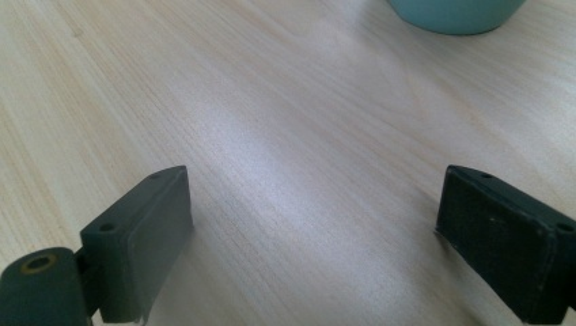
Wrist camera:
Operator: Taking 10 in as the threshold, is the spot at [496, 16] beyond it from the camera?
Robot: nope
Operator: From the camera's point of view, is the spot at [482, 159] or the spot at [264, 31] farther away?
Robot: spot at [264, 31]
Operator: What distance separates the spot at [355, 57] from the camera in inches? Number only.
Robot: 5.4
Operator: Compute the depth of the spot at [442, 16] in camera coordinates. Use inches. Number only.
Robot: 5.3
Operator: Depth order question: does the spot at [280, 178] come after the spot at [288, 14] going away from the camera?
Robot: nope
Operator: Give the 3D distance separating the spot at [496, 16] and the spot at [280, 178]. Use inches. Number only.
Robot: 5.0
